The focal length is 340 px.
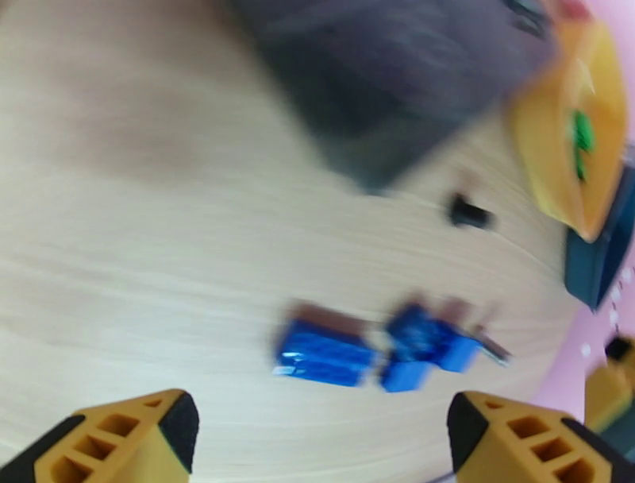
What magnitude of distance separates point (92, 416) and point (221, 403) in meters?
0.15

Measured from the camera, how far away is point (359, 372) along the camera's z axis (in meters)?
0.21

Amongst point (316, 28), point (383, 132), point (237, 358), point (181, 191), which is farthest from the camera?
point (237, 358)

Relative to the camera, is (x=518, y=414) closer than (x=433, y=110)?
Yes

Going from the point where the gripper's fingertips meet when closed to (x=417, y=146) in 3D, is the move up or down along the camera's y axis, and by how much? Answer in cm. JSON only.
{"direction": "up", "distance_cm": 9.0}

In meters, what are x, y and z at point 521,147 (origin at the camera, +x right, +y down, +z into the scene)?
(0.165, -0.083, 0.226)

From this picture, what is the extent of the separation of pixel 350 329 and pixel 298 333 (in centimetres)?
4.8

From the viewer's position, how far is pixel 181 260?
0.534 ft

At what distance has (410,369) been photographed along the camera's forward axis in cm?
24.3

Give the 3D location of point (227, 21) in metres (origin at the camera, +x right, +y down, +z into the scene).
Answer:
(-0.046, -0.113, 0.131)

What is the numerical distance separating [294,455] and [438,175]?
25.5 cm

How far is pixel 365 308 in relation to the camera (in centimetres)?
22.3

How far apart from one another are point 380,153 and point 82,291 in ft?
0.54

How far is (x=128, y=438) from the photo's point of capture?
0.189 ft

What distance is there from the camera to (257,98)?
5.99 inches

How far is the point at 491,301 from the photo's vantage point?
29.1 centimetres

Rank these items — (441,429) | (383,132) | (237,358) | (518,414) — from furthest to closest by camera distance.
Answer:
(441,429) → (237,358) → (383,132) → (518,414)

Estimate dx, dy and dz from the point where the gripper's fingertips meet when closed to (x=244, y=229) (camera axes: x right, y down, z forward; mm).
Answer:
(-42, -58, 82)

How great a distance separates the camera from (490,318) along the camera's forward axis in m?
0.30

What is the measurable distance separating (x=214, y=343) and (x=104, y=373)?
0.08 meters

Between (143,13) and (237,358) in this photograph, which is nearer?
(143,13)

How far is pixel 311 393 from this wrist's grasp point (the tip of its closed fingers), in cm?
15.2

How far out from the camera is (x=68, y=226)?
0.429 feet

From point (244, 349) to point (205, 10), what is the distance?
0.19 meters

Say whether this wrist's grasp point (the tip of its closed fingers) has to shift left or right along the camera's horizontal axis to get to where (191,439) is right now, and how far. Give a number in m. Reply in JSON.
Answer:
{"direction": "left", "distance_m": 0.043}

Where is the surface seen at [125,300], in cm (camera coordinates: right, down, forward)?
(-10.5, 2.8, 15.5)
